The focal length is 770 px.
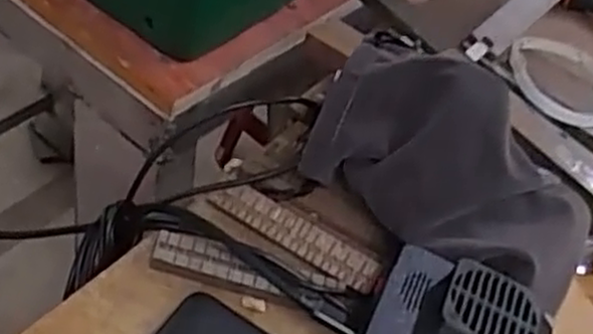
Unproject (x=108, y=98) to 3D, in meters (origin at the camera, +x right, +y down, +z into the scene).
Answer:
(-0.143, -0.052, 0.565)

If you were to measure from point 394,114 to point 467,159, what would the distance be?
4.2cm

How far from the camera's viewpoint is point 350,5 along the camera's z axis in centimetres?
65.0

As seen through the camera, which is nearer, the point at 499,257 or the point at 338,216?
the point at 499,257

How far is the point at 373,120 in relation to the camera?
1.317 feet

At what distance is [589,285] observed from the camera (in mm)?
445

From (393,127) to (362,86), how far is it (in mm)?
27

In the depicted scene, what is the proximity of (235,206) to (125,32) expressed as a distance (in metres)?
0.214

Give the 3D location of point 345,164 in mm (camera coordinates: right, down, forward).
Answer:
(24, -2, 412)

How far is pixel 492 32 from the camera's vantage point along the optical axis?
0.554 metres

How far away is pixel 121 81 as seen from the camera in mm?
545

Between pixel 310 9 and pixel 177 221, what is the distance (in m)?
0.303

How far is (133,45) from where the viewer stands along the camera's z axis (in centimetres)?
55.3

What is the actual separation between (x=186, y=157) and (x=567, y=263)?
29.0cm

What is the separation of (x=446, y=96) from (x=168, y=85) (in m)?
0.211

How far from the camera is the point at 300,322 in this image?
1.265ft

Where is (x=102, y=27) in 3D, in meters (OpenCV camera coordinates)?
(-0.147, -0.105, 0.561)

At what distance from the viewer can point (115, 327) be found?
14.20 inches

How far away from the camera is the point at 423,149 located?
1.276 feet
